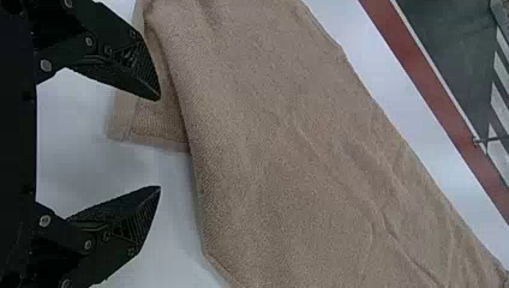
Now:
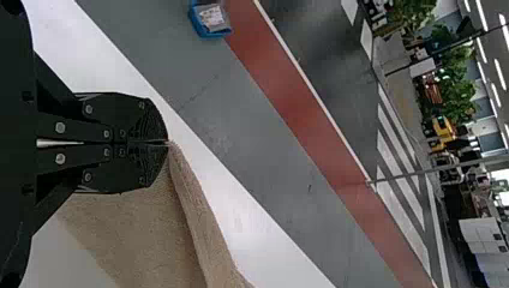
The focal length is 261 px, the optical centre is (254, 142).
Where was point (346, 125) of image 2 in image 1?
[451, 74]
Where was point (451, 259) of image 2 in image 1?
out of view
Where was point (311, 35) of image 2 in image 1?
out of view
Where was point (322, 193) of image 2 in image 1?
hidden
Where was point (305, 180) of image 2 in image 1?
hidden
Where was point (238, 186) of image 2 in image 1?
[384, 46]
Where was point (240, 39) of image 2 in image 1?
out of view
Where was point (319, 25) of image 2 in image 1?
out of view
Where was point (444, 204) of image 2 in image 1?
out of view
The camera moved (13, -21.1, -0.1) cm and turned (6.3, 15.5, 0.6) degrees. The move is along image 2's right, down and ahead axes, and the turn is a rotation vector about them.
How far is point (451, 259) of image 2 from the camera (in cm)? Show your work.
Same point in image 1: out of view, so can't triangulate
Depth by eye ≈ 574.1 cm
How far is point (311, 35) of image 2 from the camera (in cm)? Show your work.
Same point in image 1: out of view, so can't triangulate
Depth by eye ≈ 362.7 cm
